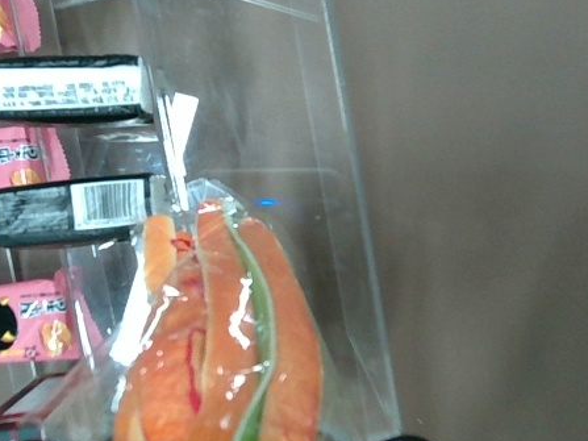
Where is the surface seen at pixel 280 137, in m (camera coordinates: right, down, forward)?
(-0.009, -0.058, 0.353)

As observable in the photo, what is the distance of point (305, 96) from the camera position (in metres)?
0.351

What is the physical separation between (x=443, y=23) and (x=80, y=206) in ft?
0.880

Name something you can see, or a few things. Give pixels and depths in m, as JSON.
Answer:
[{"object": "sandwich", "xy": [222, 356], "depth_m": 0.107}]

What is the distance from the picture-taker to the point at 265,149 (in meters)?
0.353

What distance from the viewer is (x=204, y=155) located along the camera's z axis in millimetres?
352

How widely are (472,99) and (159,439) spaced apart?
0.320 meters

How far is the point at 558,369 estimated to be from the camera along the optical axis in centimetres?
36.5

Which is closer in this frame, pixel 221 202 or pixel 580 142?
pixel 221 202

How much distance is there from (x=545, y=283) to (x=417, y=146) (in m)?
0.131

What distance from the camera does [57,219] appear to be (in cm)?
21.2

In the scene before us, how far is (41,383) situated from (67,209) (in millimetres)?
155

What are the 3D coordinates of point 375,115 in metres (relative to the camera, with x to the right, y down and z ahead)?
(0.056, -0.072, 0.353)

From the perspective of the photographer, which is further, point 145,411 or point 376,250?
point 376,250

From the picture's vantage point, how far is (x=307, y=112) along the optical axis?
0.352 meters

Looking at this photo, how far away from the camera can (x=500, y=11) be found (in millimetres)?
348

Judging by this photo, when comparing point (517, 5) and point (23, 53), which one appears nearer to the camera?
point (23, 53)

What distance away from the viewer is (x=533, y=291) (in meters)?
0.361
